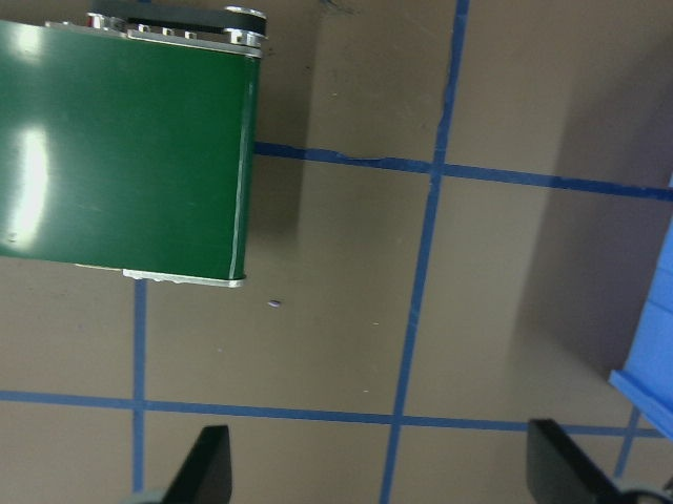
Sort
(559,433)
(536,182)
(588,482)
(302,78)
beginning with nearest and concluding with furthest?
1. (588,482)
2. (559,433)
3. (302,78)
4. (536,182)

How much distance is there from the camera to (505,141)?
404 millimetres

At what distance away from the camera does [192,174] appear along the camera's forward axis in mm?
324

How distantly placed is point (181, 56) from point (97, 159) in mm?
87

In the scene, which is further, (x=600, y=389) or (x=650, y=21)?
(x=600, y=389)

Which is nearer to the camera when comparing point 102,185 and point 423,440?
point 102,185

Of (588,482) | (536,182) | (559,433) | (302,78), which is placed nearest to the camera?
(588,482)

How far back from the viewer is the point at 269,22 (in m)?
0.368

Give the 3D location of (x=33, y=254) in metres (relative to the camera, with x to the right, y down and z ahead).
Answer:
(-0.206, 0.002, 0.325)

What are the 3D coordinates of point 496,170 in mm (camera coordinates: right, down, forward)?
(131, -68, 410)

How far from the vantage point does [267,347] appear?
435 mm

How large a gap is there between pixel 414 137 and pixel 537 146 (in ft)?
0.345

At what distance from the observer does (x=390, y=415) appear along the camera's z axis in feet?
1.517

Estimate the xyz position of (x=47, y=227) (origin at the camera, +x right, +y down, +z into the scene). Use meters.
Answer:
(-0.195, -0.016, 0.323)

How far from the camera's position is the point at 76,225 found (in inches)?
12.76

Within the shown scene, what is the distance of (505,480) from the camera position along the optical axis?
0.492 meters

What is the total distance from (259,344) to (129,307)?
0.115 metres

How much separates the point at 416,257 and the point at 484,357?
4.70 inches

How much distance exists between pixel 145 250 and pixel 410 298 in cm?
22.5

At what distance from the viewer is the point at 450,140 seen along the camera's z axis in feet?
1.314

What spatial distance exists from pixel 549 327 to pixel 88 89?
0.419m

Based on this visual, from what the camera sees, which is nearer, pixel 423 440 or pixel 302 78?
pixel 302 78

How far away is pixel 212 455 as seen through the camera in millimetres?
126
